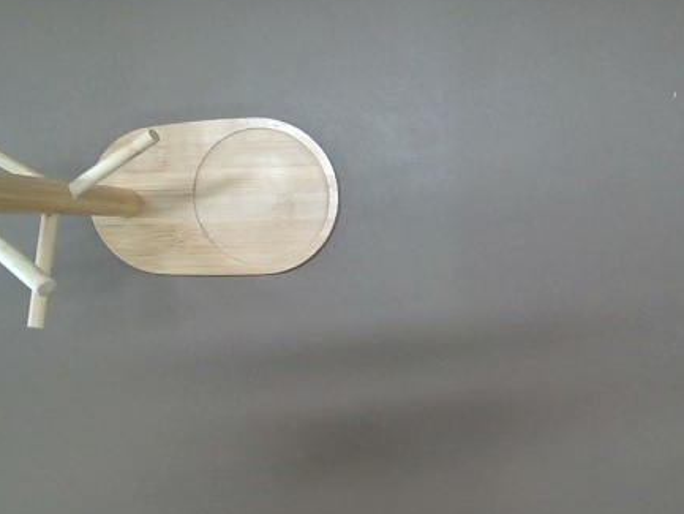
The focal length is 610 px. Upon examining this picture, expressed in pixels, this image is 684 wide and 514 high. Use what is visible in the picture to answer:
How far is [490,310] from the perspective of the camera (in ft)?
1.806

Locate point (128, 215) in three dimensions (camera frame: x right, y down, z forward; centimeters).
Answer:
(-18.0, -3.4, 54.5)

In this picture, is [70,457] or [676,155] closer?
[676,155]

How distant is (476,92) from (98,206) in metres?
0.323

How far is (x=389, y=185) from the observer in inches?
21.68

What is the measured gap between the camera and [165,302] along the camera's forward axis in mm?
572

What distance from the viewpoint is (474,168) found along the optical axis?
54.4 centimetres

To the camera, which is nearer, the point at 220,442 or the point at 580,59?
the point at 580,59

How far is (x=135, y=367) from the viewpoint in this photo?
57.8cm

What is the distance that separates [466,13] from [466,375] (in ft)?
1.049

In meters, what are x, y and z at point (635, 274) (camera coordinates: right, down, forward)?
(0.270, 0.015, 0.539)

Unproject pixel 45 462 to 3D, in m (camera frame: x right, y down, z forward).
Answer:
(-0.280, 0.195, 0.590)

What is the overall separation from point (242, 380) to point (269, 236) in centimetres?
13.6

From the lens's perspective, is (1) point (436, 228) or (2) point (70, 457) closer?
(1) point (436, 228)

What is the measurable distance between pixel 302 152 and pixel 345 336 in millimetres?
167

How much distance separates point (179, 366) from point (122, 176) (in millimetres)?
175

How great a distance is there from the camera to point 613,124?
0.533 m

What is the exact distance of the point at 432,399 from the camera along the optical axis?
55.9cm

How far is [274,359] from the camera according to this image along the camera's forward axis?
1.863 ft

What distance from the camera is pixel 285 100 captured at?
553 millimetres

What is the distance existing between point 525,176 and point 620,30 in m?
0.148
